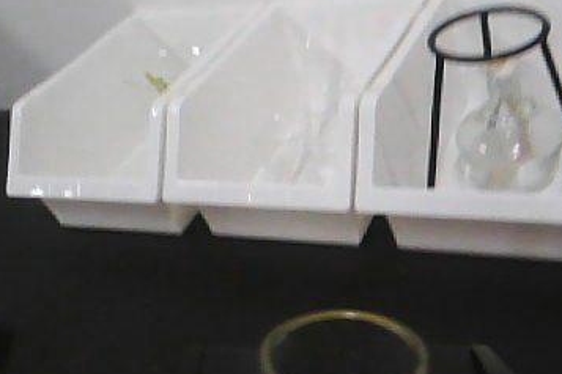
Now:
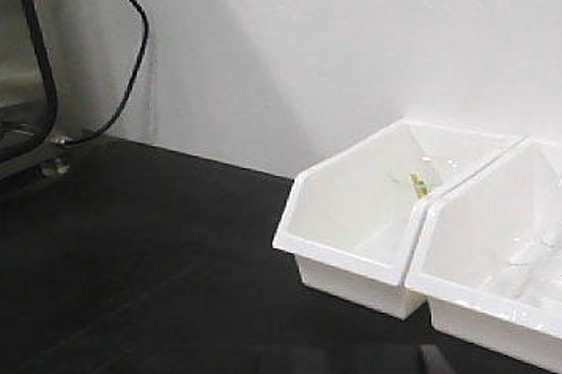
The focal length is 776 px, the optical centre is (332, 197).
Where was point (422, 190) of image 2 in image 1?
[163, 89]
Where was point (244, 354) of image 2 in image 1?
[2, 328]
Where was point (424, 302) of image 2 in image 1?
[196, 211]
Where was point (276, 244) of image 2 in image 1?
[10, 191]
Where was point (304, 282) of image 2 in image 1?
[63, 223]
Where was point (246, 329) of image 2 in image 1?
[1, 298]
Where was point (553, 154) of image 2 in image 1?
[299, 14]
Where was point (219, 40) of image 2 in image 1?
out of view
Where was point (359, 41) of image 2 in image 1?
out of view
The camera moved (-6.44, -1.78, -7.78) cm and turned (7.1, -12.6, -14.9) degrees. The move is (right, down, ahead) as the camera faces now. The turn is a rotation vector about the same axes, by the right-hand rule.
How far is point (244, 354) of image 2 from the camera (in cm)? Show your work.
Match in image 1: (2, 328)
Lens distortion: small
Corrected for the turn = (2, 328) rotated by (-7.1, 12.6, 14.9) degrees = (150, 351)
Parallax in x = 150 - 244 = -94 px
Pixels from centre = 150 - 332 = -182 px
Depth = (focal length · move right - pixels from centre · move ahead) / parallax = (776 · (-6.44) - (-182) · (-7.78)) / (-94) = (-4997.44 - 1415.96) / (-94) = -6413.4 / (-94) = 68.2 cm
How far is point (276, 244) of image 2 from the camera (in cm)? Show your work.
Match in image 1: (10, 191)
Lens distortion: small
Corrected for the turn = (10, 191) rotated by (-7.1, 12.6, 14.9) degrees = (194, 228)
Parallax in x = 194 - 276 = -82 px
Pixels from centre = 194 - 332 = -138 px
Depth = (focal length · move right - pixels from centre · move ahead) / parallax = (776 · (-6.44) - (-138) · (-7.78)) / (-82) = (-4997.44 - 1073.64) / (-82) = -6071.08 / (-82) = 74.0 cm
